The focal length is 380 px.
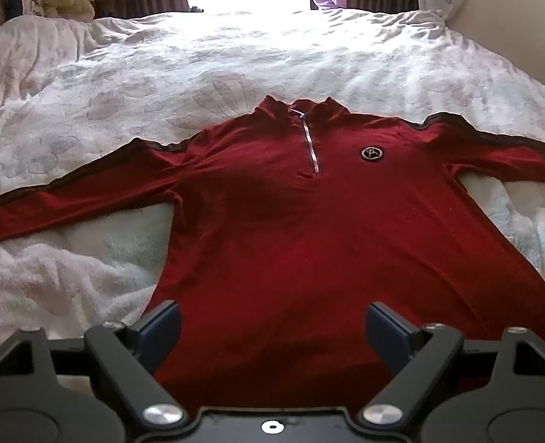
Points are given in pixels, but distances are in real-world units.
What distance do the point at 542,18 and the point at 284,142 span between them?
1662mm

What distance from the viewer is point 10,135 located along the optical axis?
29.21 inches

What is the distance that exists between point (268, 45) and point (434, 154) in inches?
29.90

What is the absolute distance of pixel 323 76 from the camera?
3.129 feet

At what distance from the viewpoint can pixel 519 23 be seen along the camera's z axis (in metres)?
1.466

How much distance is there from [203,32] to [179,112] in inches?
26.44

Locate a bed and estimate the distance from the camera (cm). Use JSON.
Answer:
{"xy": [316, 55], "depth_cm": 107.7}

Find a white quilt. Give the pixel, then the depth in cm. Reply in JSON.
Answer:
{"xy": [30, 171], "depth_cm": 65.0}

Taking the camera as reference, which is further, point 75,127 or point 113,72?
point 113,72

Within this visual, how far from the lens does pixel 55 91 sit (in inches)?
36.85

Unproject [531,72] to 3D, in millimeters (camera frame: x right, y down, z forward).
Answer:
(1311, -755, 1486)

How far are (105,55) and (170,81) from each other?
1.527 feet

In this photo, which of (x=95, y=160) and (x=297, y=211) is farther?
(x=95, y=160)

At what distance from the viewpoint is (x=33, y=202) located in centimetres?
56.9

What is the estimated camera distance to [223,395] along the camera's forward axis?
331 mm

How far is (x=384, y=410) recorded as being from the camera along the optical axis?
0.204 ft

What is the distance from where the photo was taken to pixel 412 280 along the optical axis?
1.404 feet

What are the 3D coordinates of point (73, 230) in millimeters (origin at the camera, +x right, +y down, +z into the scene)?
(-306, 14, 529)

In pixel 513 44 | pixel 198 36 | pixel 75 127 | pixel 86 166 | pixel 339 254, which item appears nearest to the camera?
pixel 339 254
